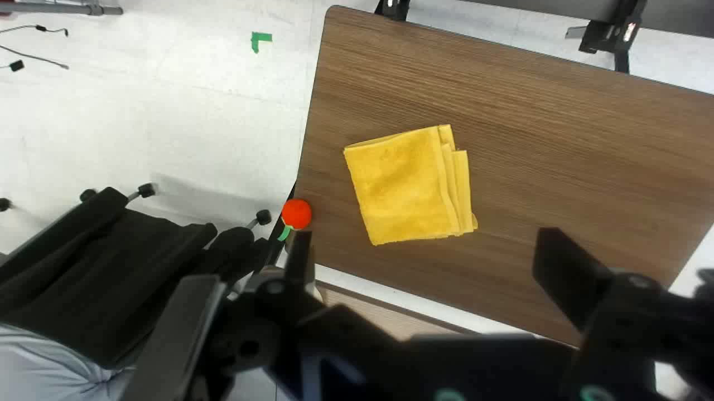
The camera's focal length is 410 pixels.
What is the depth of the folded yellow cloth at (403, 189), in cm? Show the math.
Real size ≈ 19.1 cm
Endpoints: (357, 199), (470, 176)
Apparent size = √((470 - 357)² + (199 - 176)²) = 115 px
Distance = focal length · real size / apparent size = 410 · 19.1 / 115 = 68.1 cm
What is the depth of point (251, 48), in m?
1.37
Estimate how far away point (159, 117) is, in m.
1.56
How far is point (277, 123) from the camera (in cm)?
145.6
